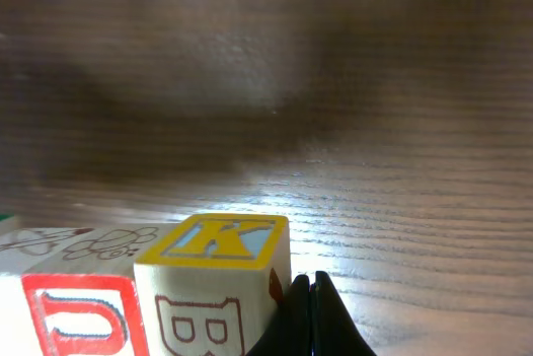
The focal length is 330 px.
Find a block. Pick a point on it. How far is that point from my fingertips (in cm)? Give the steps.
Where the fingertips would meet: at (302, 302), depth: about 9.5 cm
Block: at (212, 273), depth: about 7.3 cm
Forward = object depth - fingertip depth = 7.3 - 9.5 = -2.2 cm
Right of the fingertips: about -2.0 cm
Down from the fingertips: about -1.4 cm
Total distance = sqrt(forward^2 + right^2 + down^2) = sqrt((-2.2)^2 + (-2.0)^2 + (-1.4)^2) = 3.3 cm
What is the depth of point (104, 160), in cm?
14.6
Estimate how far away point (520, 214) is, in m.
0.14
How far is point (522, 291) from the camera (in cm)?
15.3
